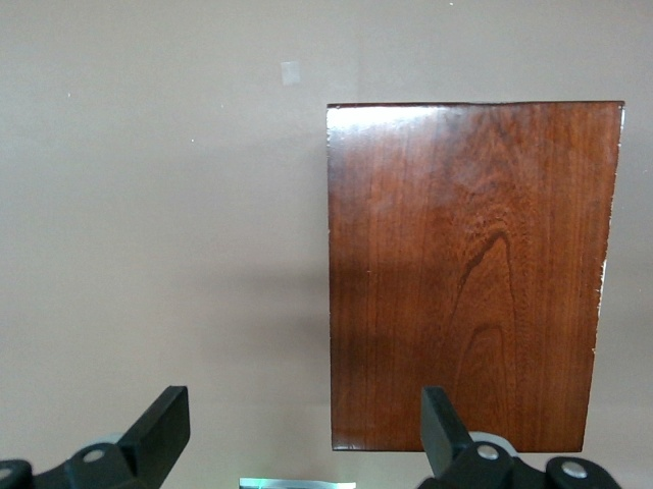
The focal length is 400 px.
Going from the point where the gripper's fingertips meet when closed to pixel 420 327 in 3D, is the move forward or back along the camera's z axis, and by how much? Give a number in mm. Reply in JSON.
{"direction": "forward", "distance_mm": 214}

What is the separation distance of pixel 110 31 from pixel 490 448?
65.2 centimetres

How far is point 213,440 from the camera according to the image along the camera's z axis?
64.1cm

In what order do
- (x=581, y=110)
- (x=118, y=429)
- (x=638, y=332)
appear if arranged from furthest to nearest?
(x=118, y=429)
(x=638, y=332)
(x=581, y=110)

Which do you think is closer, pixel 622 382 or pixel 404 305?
pixel 404 305

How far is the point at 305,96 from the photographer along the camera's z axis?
0.542 m

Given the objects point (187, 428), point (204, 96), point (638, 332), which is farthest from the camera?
point (638, 332)

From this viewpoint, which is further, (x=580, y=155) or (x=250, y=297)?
(x=250, y=297)

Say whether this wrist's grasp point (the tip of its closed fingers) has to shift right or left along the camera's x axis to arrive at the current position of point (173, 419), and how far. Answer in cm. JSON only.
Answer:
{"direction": "left", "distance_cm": 4.4}

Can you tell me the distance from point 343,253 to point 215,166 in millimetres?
290

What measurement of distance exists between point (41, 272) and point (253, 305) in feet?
1.082

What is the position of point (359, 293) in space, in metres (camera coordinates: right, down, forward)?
(0.028, 0.042, 0.374)

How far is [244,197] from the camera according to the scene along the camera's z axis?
57.0 cm

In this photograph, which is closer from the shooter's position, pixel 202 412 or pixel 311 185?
pixel 311 185

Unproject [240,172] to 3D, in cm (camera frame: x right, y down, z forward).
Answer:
(-12.8, -10.9, 56.4)

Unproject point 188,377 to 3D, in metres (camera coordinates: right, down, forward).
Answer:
(-0.224, 0.204, 0.623)

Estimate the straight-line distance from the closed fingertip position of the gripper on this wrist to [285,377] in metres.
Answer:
0.478

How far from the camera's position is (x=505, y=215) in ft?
1.169

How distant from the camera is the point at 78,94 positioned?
1.807 ft

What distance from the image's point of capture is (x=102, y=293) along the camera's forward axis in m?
0.603

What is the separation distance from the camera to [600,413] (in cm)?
61.1

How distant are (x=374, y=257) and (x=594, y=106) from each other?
23.0 centimetres

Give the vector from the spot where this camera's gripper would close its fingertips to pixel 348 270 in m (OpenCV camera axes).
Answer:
(0.028, -0.042, 0.206)

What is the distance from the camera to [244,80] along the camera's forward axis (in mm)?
541

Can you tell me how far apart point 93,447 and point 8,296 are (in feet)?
2.165

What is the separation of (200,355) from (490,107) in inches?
20.65

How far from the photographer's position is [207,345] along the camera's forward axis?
61.3 cm
